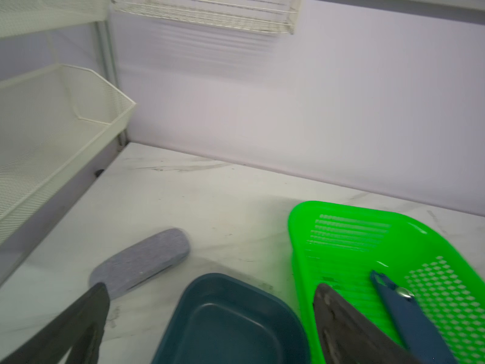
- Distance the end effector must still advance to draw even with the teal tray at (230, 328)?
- 4.5 inches
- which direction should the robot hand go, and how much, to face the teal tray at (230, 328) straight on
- 1.0 inches to the right; 8.8 inches down
